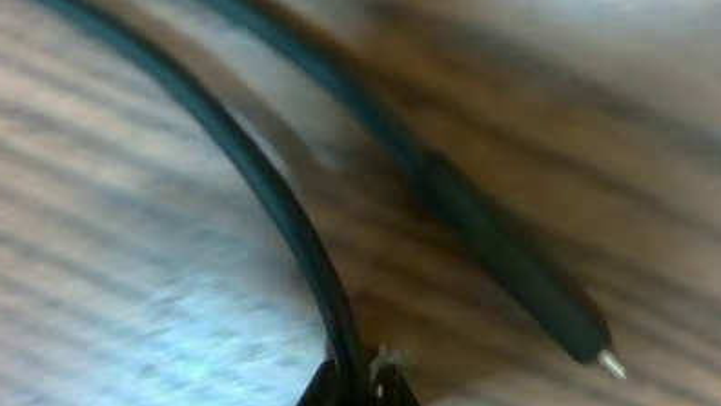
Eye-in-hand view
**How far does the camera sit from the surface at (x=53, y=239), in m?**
0.09m

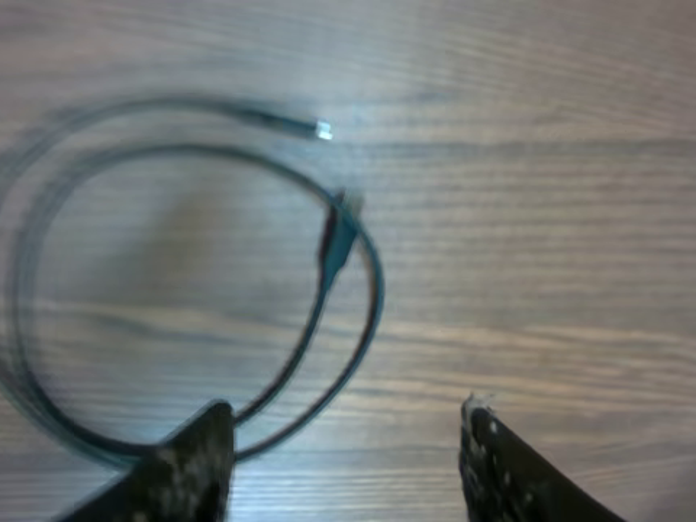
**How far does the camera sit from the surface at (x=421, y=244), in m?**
0.25m

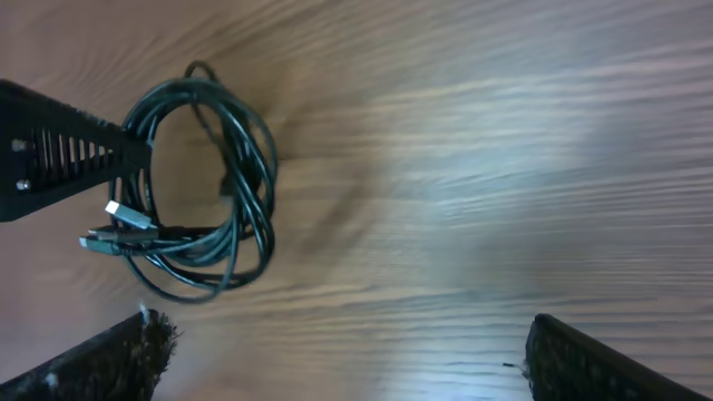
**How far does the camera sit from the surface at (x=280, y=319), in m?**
0.36m

